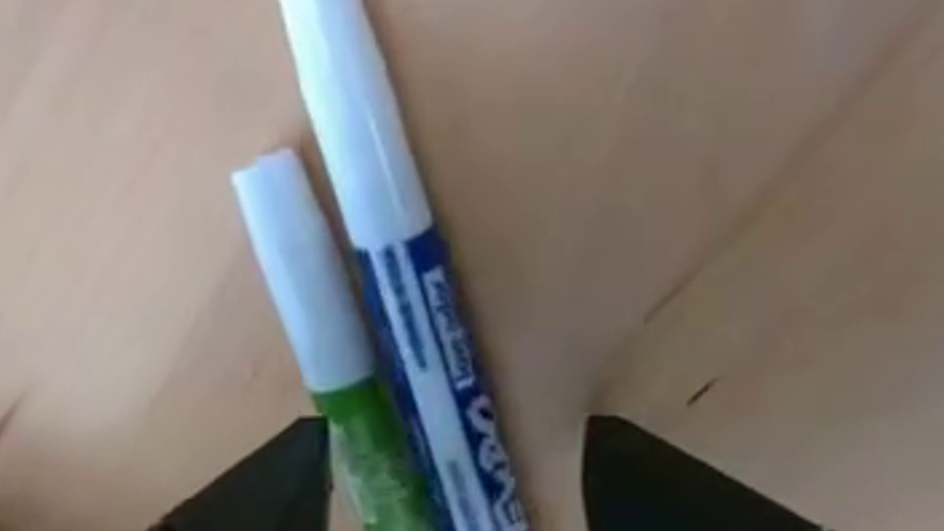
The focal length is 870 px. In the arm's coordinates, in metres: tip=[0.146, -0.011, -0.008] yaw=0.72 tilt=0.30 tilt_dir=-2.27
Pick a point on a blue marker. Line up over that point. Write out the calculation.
Blue marker: pixel (430, 430)
Where the gripper would land: (434, 446)
Error right in the picture ≈ 0.000 m
Error up in the picture ≈ 0.003 m
Picture right, in the arm's axes = (cos(yaw), sin(yaw)) = (cos(0.72), sin(0.72)) = (0.752, 0.659)
Picture up, in the arm's axes = (-sin(yaw), cos(yaw)) = (-0.659, 0.752)
Move = error right × picture right + error up × picture up = 0.000 × (0.752, 0.659) + 0.003 × (-0.659, 0.752) = (-0.002, 0.002) m
Goal = tip + move = (0.146, -0.011) + (-0.002, 0.002) = (0.144, -0.009) m
Length of the move = √((-0.002)² + 0.002²) = 0.003 m
Already lined up (within 0.02 m)? 0.003 < 0.02, so yes
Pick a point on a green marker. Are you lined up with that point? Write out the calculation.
Green marker: pixel (384, 516)
Where the gripper would land: (434, 446)
Error right in the picture ≈ -0.007 m
Error up in the picture ≈ -0.013 m
Picture right, in the arm's axes = (cos(yaw), sin(yaw)) = (cos(0.72), sin(0.72)) = (0.752, 0.659)
Picture up, in the arm's axes = (-sin(yaw), cos(yaw)) = (-0.659, 0.752)
Move = error right × picture right + error up × picture up = -0.007 × (0.752, 0.659) + (-0.013) × (-0.659, 0.752) = (0.003, -0.014) m
Goal = tip + move = (0.146, -0.011) + (0.003, -0.014) = (0.149, -0.025) m
Length of the move = √(0.003² + (-0.014)²) = 0.014 m
Lined up (within 0.02 m)? 0.014 < 0.02, so yes
